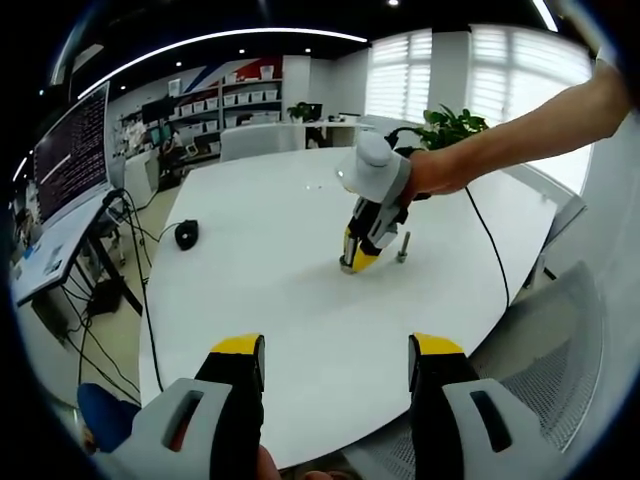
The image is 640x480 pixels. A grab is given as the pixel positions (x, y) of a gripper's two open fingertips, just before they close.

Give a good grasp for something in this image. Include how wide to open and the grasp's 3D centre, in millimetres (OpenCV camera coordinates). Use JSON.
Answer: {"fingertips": [[174, 239], [202, 231]], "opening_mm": 75, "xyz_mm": [-333, -20, 415]}

